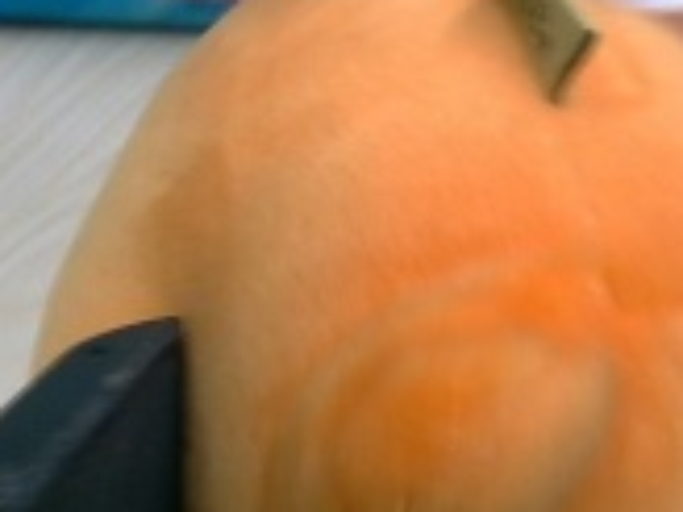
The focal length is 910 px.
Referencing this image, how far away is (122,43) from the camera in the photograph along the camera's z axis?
11.80 inches

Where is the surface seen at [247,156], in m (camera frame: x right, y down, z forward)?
(-0.009, -0.010, 0.091)

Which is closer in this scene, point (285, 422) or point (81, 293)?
point (285, 422)

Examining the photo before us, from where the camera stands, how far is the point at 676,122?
8.4 centimetres

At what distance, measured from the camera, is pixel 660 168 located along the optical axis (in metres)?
0.08

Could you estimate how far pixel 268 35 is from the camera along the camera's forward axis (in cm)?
9.9

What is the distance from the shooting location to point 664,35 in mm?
93

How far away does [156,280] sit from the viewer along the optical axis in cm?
9.5

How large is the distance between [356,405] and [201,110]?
40 millimetres

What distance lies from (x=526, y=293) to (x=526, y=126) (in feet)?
0.06

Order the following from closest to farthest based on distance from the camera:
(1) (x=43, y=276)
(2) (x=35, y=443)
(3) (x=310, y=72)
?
(2) (x=35, y=443)
(3) (x=310, y=72)
(1) (x=43, y=276)

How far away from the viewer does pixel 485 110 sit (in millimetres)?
84

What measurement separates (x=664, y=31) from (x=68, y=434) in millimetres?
77

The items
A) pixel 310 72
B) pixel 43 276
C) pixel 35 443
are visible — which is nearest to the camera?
pixel 35 443

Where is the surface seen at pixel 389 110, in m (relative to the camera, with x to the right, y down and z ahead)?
(0.005, -0.014, 0.086)

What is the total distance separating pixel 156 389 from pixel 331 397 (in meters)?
0.02

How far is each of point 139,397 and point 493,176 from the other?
36mm

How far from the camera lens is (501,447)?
0.07 meters

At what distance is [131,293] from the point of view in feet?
0.32

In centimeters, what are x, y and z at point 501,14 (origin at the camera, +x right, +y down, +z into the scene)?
(1.6, -2.4, 9.0)

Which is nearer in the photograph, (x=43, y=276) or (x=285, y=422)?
(x=285, y=422)
